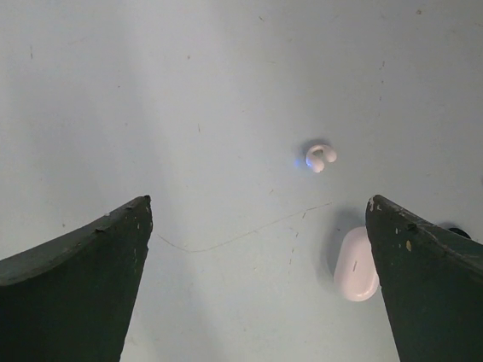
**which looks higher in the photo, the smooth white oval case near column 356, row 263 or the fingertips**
In the photo, the fingertips appear higher than the smooth white oval case near column 356, row 263.

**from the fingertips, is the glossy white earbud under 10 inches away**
yes

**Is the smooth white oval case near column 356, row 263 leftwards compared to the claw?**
no

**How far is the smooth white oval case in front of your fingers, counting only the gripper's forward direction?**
About 2.2 inches, forward only.

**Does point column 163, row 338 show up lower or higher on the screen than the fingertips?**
Point column 163, row 338 is lower in the shot.

